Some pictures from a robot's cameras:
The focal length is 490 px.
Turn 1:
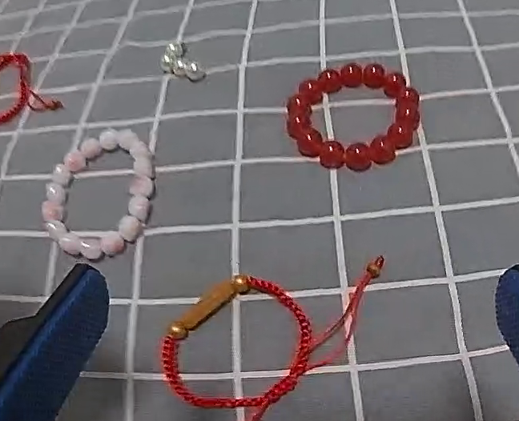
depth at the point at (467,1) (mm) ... 307
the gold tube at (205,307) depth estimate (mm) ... 221
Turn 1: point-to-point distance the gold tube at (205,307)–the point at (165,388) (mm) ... 42
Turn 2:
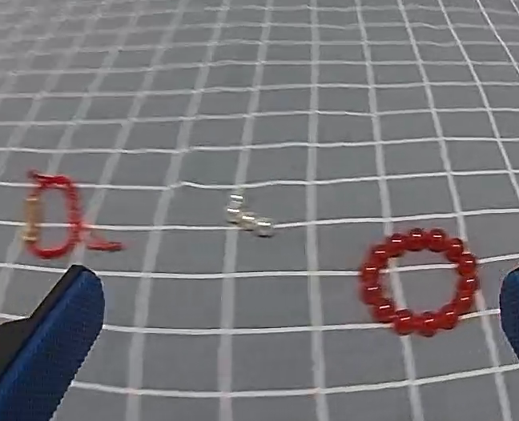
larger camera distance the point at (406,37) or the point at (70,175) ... point at (406,37)
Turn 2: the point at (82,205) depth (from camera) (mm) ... 337
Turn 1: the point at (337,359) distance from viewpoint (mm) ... 206
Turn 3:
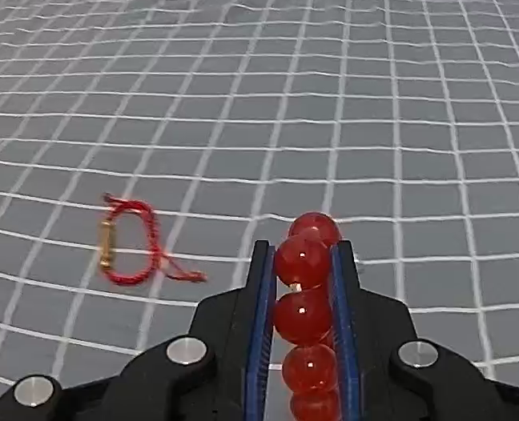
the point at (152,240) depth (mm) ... 328
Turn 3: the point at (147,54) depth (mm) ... 518
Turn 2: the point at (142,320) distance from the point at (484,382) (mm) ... 195
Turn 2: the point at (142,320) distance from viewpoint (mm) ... 279
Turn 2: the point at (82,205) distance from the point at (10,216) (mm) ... 59
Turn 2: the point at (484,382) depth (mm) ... 243
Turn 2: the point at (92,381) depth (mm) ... 257
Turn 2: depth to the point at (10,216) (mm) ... 332
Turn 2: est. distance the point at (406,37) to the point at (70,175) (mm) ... 346
